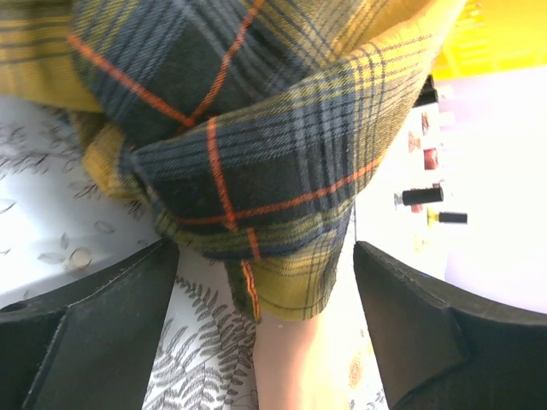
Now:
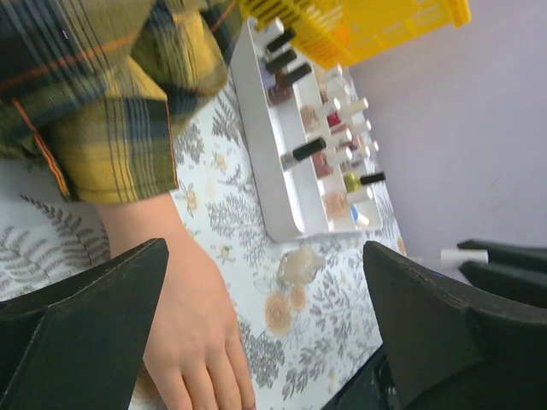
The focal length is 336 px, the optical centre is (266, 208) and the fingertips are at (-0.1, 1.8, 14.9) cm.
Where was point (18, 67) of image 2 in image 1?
[279, 193]
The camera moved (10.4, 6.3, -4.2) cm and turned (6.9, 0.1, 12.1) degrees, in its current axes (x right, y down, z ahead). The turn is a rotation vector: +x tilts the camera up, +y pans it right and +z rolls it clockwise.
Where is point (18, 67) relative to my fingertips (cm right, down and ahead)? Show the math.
In image 1: (279, 193)
Lens distortion: small
Without the rotation = (279, 193) rotated by (-6.9, -0.1, -12.1) degrees = (279, 231)
Disparity in x = 279 - 18 = 261 px
Pixels from centre = 279 - 266 = 13 px
Depth = (focal length * move right - pixels from centre * move ahead) / disparity = (336 * 10.4 - 13 * (-4.2)) / 261 = (3494.4 - (-54.6)) / 261 = 3549 / 261 = 13.6 cm
Right of the camera ~ -10.2 cm
Down from the camera ~ -5.8 cm
Offset = (right, down, depth) - fingertips = (-10.2, -5.8, 13.6) - (-0.1, 1.8, 14.9) = (-10.1, -7.6, -1.3) cm
Between the fingers? no
